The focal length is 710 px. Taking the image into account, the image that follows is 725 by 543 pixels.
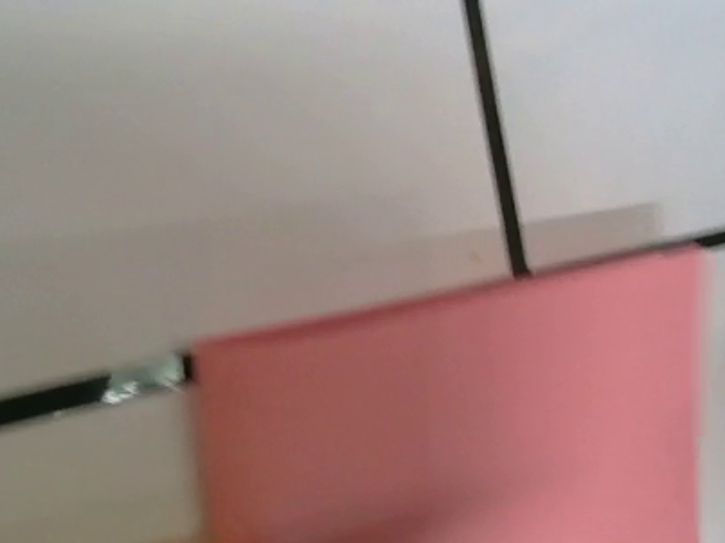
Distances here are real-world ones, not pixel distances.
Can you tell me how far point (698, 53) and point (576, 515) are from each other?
0.096 m

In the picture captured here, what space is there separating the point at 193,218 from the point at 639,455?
9.2 cm

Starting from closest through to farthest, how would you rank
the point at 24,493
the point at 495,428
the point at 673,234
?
the point at 24,493 < the point at 495,428 < the point at 673,234

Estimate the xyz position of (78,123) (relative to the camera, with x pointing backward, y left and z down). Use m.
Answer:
(-0.090, 0.035, -0.018)

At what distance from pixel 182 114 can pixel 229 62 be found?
0.010 m

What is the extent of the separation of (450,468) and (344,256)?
1.49 inches

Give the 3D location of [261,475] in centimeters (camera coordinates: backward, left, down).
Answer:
(-9.7, 1.4, 2.8)

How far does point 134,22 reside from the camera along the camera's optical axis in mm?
94

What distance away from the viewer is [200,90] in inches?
3.84

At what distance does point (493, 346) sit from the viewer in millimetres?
116

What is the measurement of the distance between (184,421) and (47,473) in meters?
0.017

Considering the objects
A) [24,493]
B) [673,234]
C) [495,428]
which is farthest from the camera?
[673,234]

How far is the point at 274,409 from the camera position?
0.323ft

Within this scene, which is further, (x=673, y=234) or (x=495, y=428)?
(x=673, y=234)

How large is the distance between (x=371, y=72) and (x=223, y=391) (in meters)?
0.052

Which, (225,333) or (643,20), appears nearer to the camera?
(225,333)

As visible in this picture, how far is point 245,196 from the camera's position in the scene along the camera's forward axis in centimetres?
9.9

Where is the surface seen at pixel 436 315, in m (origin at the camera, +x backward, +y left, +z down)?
(-0.112, -0.012, 0.007)

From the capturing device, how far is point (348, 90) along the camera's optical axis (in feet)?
0.353

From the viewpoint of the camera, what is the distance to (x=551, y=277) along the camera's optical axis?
123 mm

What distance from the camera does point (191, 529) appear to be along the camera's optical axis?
0.092 metres

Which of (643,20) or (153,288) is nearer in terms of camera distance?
(153,288)

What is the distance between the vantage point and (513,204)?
0.395 feet
